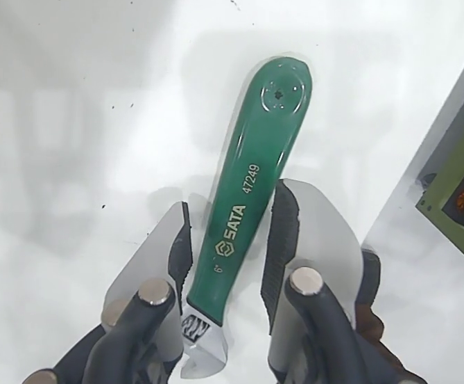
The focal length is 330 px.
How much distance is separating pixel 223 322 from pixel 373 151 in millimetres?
94

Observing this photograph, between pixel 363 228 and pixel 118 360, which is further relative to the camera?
pixel 363 228

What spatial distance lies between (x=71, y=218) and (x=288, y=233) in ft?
0.31

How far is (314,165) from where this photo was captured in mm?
124

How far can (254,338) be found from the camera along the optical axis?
0.16 meters

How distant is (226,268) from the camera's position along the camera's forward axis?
0.13m

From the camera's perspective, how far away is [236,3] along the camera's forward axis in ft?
0.35

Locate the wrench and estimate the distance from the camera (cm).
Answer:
(254,168), 11.8 cm

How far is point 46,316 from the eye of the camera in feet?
0.53

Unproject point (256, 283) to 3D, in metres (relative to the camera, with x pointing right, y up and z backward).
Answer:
(0.009, -0.040, -0.146)

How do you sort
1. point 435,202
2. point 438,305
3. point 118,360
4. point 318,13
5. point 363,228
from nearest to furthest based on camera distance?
point 118,360 → point 318,13 → point 363,228 → point 435,202 → point 438,305

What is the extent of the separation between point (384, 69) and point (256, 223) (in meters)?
0.07

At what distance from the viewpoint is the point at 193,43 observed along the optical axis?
0.11m

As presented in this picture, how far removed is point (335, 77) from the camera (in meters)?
0.11

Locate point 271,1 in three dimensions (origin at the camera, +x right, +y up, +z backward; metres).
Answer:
(0.011, 0.059, -0.105)

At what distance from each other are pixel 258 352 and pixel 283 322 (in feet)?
0.31

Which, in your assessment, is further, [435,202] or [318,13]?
[435,202]

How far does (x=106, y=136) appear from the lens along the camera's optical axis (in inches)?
4.95
